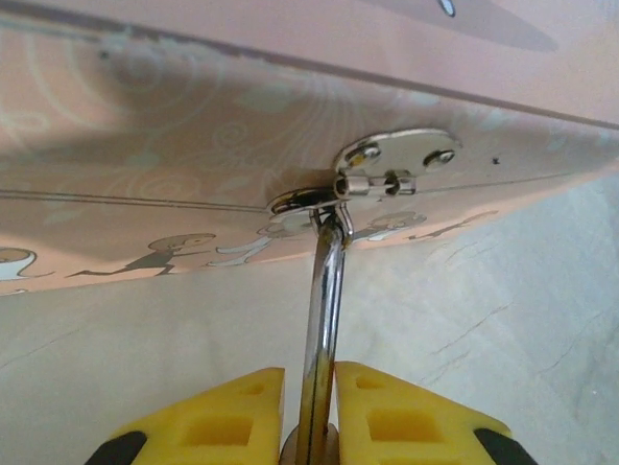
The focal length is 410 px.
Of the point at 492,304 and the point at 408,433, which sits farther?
the point at 492,304

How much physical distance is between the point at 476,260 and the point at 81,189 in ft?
0.551

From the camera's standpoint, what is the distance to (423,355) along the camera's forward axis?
0.487 ft

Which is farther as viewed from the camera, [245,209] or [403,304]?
[403,304]

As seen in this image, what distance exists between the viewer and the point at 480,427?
2.52 inches

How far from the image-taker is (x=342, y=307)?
0.137m

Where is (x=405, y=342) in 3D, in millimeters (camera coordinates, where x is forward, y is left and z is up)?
(146, -34, -39)

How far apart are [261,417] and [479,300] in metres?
0.136

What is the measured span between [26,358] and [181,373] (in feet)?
0.112

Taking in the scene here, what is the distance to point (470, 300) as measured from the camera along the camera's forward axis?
0.173 m

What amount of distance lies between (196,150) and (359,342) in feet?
0.329

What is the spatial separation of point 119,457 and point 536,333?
0.188 metres

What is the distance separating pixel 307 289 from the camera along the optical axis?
13.2 centimetres

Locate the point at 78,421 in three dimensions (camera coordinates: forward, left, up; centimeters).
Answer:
(8.9, 5.1, -4.2)

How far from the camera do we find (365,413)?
0.224 ft

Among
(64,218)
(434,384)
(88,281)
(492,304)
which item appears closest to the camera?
(64,218)

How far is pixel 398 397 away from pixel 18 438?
0.077m

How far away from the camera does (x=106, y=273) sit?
0.311 feet

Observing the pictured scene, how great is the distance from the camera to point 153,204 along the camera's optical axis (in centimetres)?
6.6

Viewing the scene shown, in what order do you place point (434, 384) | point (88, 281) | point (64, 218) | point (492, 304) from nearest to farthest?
point (64, 218) → point (88, 281) → point (434, 384) → point (492, 304)

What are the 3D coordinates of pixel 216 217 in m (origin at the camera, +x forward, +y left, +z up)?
(0.078, 0.018, 0.003)

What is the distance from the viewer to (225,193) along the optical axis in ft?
0.223

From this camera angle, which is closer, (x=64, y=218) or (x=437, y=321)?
(x=64, y=218)
